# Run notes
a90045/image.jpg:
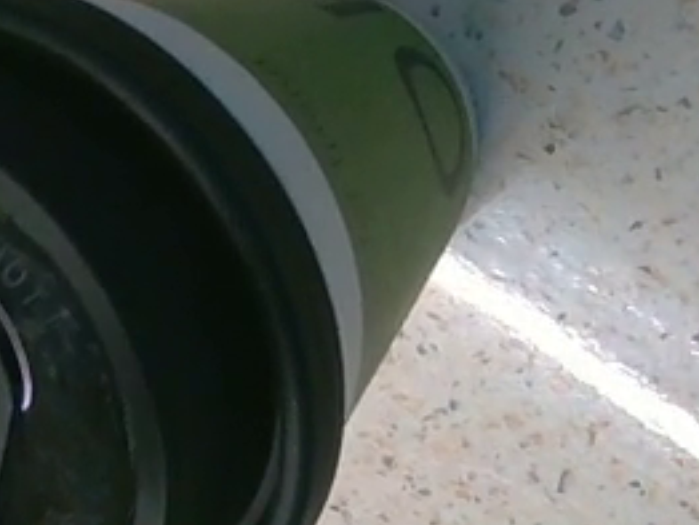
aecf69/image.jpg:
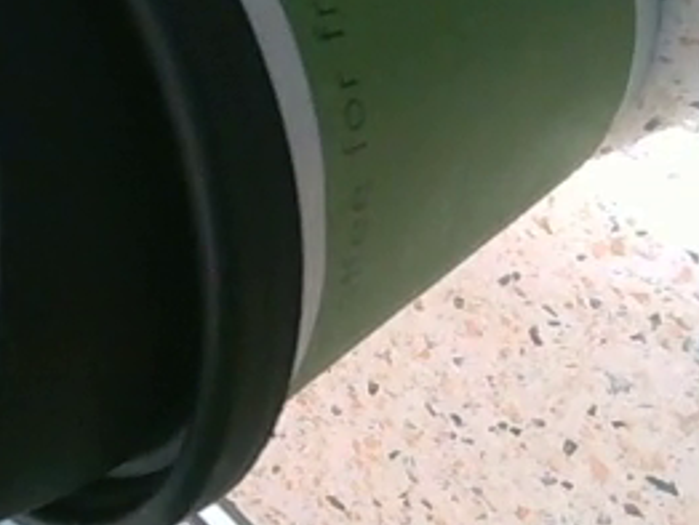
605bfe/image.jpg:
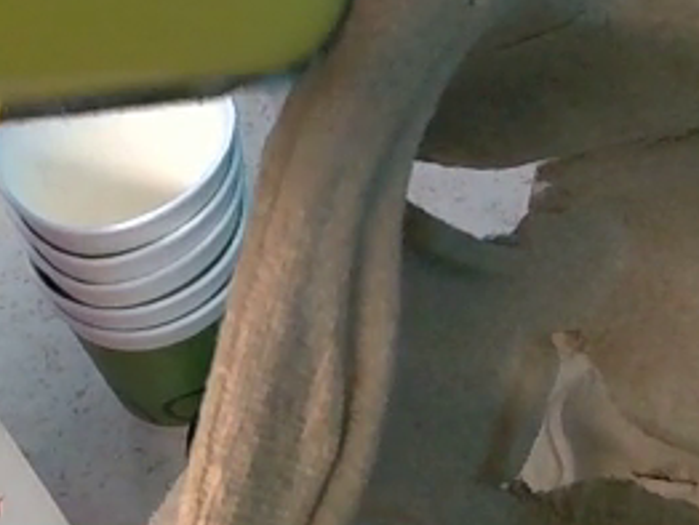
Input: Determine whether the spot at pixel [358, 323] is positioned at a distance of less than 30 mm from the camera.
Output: no
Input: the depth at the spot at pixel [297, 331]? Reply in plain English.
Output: 66 mm, roughly.
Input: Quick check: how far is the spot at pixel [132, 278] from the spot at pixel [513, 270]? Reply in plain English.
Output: I get 260 mm.
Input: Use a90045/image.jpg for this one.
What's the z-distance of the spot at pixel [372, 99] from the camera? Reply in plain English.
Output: It's 155 mm away.
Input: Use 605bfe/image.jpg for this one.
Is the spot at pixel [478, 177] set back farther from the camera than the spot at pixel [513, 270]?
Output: yes
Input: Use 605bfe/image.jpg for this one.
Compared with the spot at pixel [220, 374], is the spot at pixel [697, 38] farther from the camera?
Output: yes
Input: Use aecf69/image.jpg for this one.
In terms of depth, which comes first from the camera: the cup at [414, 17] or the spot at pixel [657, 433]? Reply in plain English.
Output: The cup at [414, 17] is closest.
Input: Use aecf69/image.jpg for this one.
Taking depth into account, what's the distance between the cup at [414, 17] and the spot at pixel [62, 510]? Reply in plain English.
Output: I get 63 mm.
